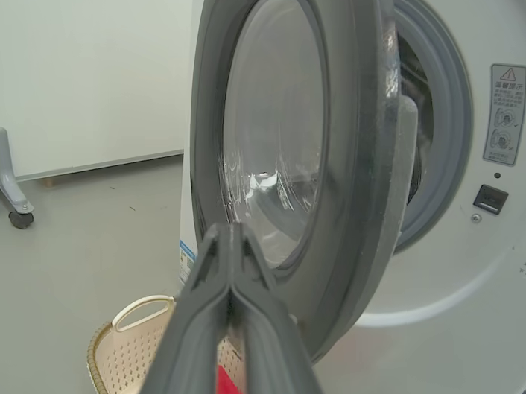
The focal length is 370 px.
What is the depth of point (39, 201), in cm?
116.3
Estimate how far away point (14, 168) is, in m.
1.05
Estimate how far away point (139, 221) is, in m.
1.08
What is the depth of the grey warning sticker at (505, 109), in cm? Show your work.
Physical size ≈ 6.6 cm
Opposite edges: (500, 164), (510, 64)
Size in pixels = sqrt((510 - 500)^2 + (164 - 64)^2) = 100 px
Distance = focal length * physical size / size in pixels = 370 * 6.6 / 100 = 24.4 cm
